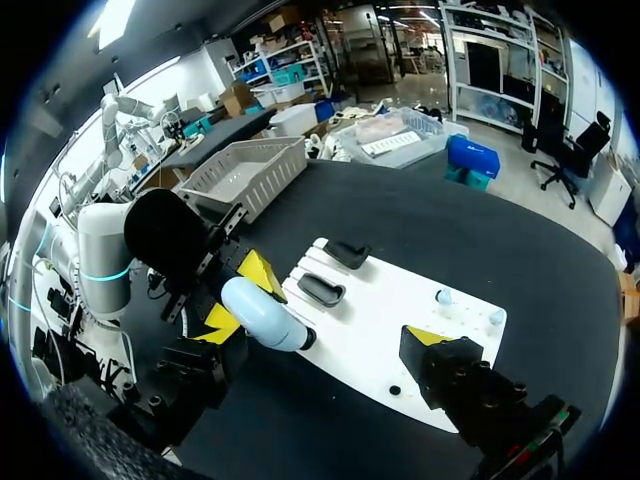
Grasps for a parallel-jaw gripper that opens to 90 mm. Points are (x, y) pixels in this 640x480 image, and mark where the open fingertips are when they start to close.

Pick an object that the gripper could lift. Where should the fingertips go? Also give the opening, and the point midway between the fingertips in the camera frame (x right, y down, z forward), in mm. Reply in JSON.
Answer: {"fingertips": [[313, 310], [334, 280]], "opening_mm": 49, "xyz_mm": [0, 56, 262]}

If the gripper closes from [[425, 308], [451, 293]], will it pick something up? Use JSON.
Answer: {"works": true}

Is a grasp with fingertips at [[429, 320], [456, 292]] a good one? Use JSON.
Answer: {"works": true}

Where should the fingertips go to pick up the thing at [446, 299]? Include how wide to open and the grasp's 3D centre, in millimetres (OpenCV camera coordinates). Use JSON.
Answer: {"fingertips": [[426, 307], [453, 301]], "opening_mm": 35, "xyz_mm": [135, 62, 213]}

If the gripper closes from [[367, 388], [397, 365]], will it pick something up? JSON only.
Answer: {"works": false, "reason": "misses"}

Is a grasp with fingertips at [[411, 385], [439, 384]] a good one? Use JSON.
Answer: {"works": false, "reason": "misses"}

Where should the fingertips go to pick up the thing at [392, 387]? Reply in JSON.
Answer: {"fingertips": [[393, 375], [396, 402]]}

